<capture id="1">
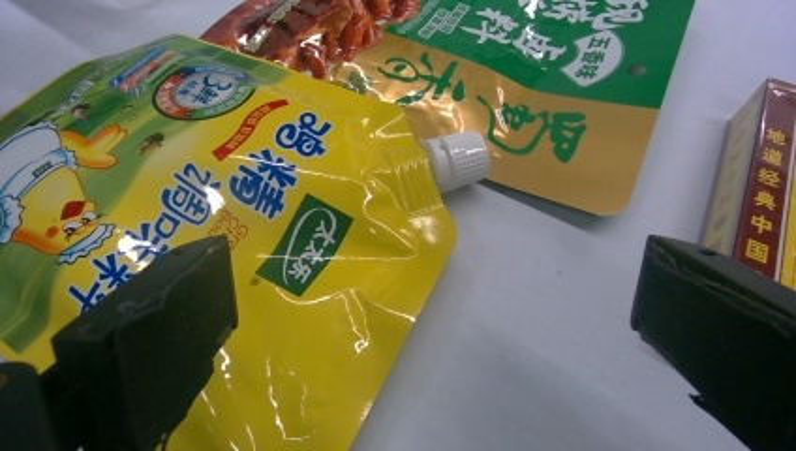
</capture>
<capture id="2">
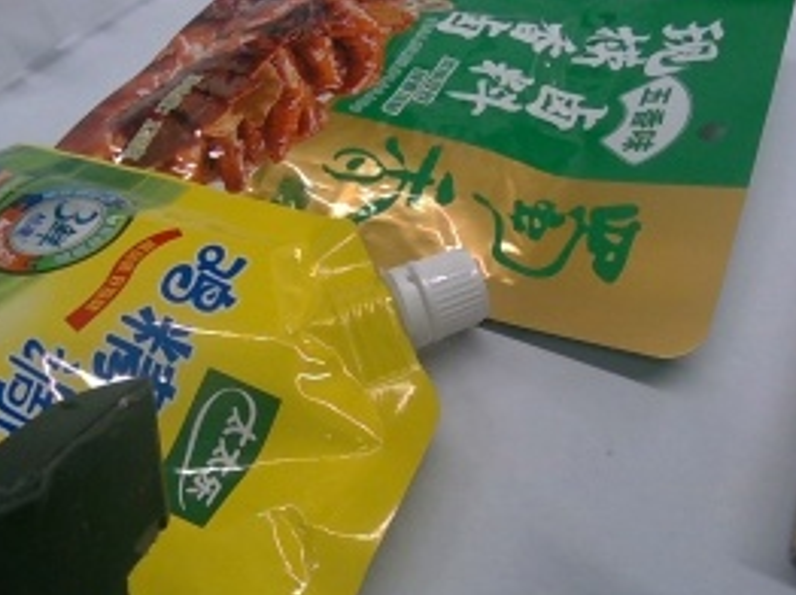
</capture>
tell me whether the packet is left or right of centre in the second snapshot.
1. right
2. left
1

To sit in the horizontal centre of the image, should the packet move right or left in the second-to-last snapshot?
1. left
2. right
2

